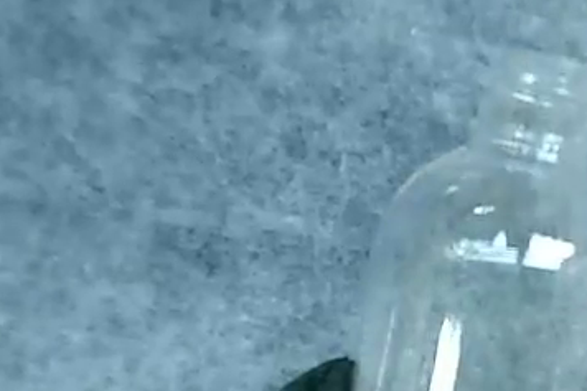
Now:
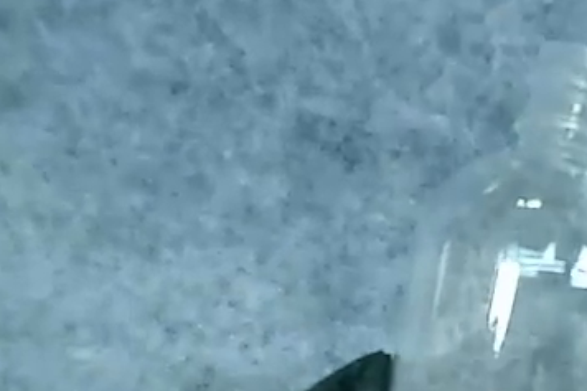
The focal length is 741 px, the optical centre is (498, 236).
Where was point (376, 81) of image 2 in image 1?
[230, 189]
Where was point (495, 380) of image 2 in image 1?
out of view
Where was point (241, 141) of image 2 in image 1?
[102, 254]
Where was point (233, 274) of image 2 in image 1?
[101, 386]
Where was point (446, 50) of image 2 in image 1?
[294, 157]
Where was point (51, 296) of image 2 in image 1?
out of view
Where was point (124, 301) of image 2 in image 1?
out of view
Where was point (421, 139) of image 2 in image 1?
[278, 240]
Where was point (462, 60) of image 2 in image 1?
[310, 165]
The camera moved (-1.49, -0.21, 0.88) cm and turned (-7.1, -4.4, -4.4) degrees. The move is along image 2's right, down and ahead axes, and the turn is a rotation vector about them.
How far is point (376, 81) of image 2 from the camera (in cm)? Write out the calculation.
Same point in image 1: (230, 189)
Lens distortion: small
With the camera's turn undone = (230, 189) rotated by (7.1, 4.4, 4.4) degrees = (297, 80)
Disparity in x = 297 − 376 = -79 px
Pixels from centre = 297 − 498 = -201 px
Depth = (focal length × move right − pixels from centre × move ahead) / disparity = (741 × (-1.49) − (-201) × 0.88) / (-79) = (-1104.09 − (-176.88)) / (-79) = -927.21 / (-79) = 11.7 cm
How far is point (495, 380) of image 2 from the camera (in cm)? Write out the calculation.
Same point in image 1: out of view, so can't triangulate
Estimated depth ≈ 12.9 cm
